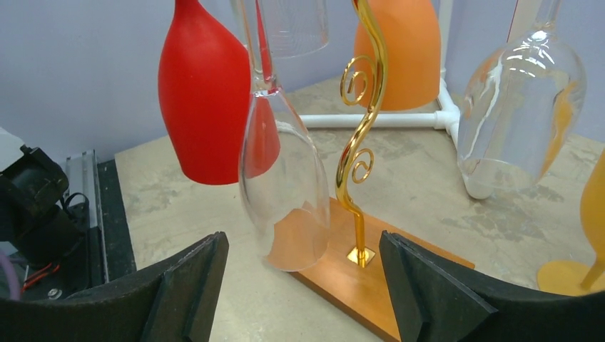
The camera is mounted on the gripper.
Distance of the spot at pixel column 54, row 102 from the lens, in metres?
I'd estimate 0.576 metres.

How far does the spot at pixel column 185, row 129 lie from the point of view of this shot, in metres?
About 0.209 metres from the camera.

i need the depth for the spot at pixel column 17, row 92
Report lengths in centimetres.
I'd estimate 54.2 centimetres.

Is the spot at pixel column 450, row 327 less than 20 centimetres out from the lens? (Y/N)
Y

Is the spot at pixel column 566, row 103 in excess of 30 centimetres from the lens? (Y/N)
N

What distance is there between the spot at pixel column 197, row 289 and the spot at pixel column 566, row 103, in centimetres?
I get 23.5 centimetres.

